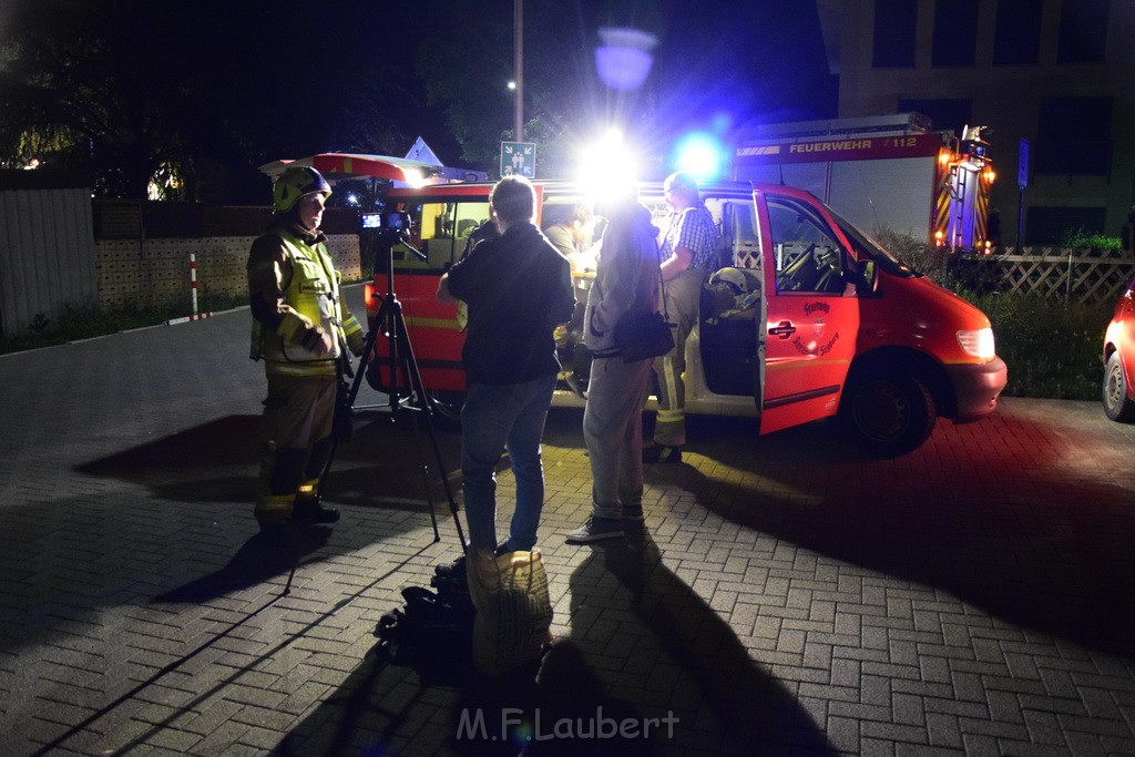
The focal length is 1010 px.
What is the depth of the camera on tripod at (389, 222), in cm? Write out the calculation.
Opposite edges: (361, 222), (411, 222)
True size ≈ 28.0 cm
Size in the image = 411 − 361 = 50 px
Depth = focal length × true size ÷ size in the image = 1010 × 28.0 ÷ 50 = 565.6 cm
